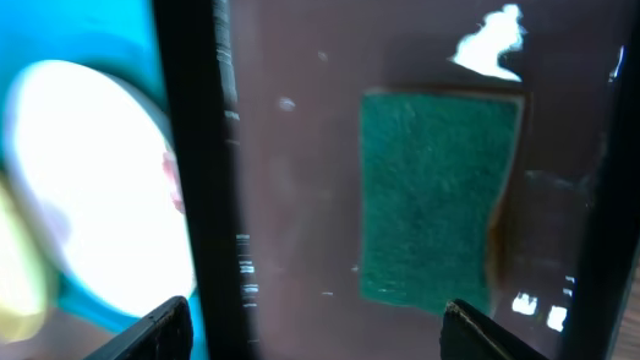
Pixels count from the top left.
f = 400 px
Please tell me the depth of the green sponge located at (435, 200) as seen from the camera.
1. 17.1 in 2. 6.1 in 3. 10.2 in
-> 2. 6.1 in
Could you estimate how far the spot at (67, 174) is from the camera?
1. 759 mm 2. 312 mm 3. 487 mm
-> 2. 312 mm
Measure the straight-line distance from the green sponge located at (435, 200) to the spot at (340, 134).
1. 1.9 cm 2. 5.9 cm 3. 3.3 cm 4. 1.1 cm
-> 2. 5.9 cm
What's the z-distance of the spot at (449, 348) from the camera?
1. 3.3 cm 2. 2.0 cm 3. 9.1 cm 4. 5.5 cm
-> 3. 9.1 cm
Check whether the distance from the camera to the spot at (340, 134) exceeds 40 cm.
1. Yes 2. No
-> 2. No
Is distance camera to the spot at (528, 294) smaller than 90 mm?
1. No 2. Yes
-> 1. No
